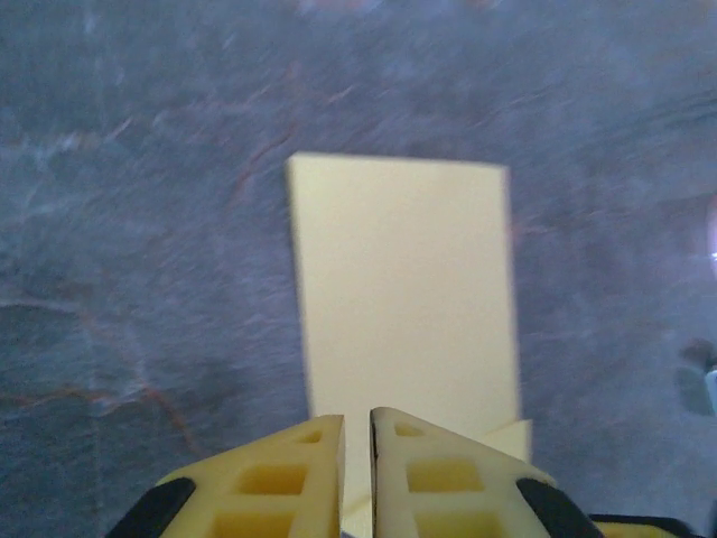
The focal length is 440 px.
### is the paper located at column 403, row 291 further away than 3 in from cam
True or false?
true

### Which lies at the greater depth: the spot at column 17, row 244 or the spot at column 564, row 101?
spot at column 564, row 101

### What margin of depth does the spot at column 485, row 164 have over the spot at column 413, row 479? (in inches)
4.6

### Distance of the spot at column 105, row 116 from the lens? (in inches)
3.7

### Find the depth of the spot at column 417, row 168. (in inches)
6.1

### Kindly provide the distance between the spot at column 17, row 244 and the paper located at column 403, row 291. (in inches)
4.1

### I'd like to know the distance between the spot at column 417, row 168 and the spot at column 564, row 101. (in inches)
5.0

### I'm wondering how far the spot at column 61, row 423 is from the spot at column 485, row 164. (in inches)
6.5

